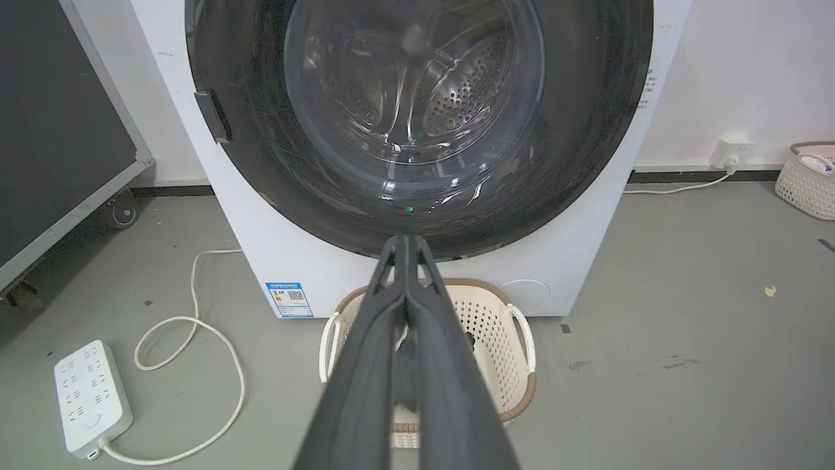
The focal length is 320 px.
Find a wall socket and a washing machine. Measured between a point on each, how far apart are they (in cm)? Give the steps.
Wall socket: at (734, 145), depth ≈ 91.2 cm
Washing machine: at (436, 119), depth ≈ 43.7 cm
Offset across the image ≈ 95.0 cm
Depth offset = 91.2 - 43.7 = 47.5 cm
Straight-line distance = √(offset across the image² + depth offset²) = √(95.0² + 47.5²) = 106.2 cm
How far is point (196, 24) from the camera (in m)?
0.310
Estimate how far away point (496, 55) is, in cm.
37.7
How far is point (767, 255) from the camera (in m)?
0.761
